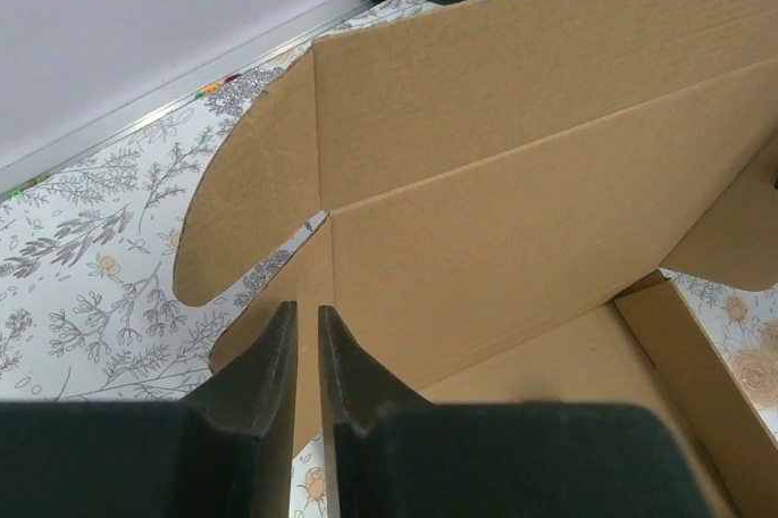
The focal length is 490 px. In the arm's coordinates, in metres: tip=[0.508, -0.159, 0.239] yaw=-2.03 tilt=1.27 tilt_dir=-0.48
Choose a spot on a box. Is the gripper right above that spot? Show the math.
Box: at (533, 138)
Going straight down, the gripper lands at: (291, 396)
Error right in the picture ~ 0.076 m
Error up in the picture ~ 0.060 m
Picture right, in the arm's axes = (cos(yaw), sin(yaw)) = (cos(-2.03), sin(-2.03)) = (-0.443, -0.896)
Picture up, in the arm's axes = (-sin(yaw), cos(yaw)) = (0.896, -0.443)
Move = error right * picture right + error up * picture up = 0.076 * (-0.443, -0.896) + 0.060 * (0.896, -0.443) = (0.020, -0.095) m
Target = tip + move = (0.508, -0.159) + (0.020, -0.095) = (0.528, -0.254) m
Distance to move = sqrt(0.020**2 + (-0.095)**2) = 0.097 m
Lined up (within 0.02 m)? 0.097 >= 0.02, so no
